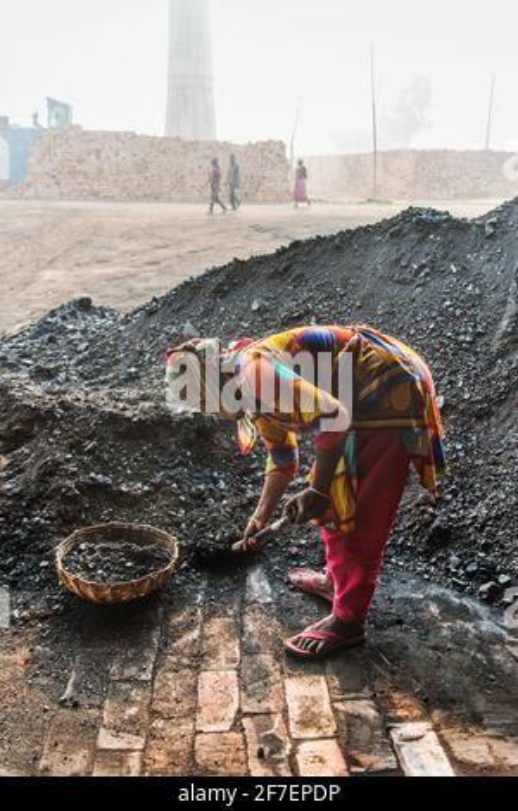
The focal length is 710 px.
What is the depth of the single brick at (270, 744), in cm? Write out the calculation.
Opposite edges: (266, 714), (266, 775)
Real span ≈ 21.6 cm
Span in the image = 775 − 714 = 61 px
Distance from the camera = focal length × real span ÷ span in the image = 710 × 21.6 ÷ 61 = 251.4 cm
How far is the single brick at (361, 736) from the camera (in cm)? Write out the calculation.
Opposite edges: (352, 699), (376, 774)
Real span ≈ 28.0 cm
Span in the image = √((376 − 352)² + (774 − 699)²) = 79 px
Distance from the camera = focal length × real span ÷ span in the image = 710 × 28.0 ÷ 79 = 251.6 cm
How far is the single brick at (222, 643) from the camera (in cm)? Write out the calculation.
Opposite edges: (220, 617), (220, 670)
Real span ≈ 23.1 cm
Span in the image = 670 − 617 = 53 px
Distance from the camera = focal length × real span ÷ span in the image = 710 × 23.1 ÷ 53 = 309.5 cm
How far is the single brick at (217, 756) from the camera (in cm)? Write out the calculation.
Opposite edges: (194, 753), (246, 753)
Real span ≈ 18.0 cm
Span in the image = 246 − 194 = 52 px
Distance from the camera = focal length × real span ÷ span in the image = 710 × 18.0 ÷ 52 = 245.8 cm
